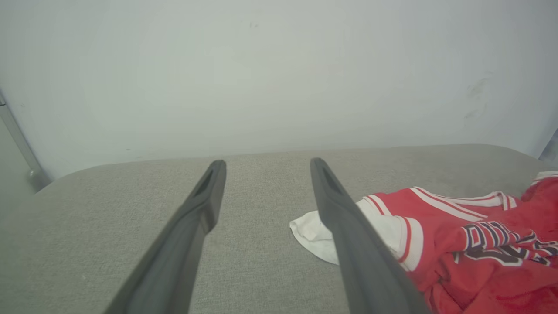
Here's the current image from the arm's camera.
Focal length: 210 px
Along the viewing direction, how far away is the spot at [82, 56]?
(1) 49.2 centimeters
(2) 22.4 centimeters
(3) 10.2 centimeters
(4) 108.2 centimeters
1
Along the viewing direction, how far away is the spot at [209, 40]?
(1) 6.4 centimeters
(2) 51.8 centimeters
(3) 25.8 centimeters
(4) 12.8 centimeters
2
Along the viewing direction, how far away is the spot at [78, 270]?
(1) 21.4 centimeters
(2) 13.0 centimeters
1
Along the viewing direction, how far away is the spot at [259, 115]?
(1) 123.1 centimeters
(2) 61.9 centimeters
2
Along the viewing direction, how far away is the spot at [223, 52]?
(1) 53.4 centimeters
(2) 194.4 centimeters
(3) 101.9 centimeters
1
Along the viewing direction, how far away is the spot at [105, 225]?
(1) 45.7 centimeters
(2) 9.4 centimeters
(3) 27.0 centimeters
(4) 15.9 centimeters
3
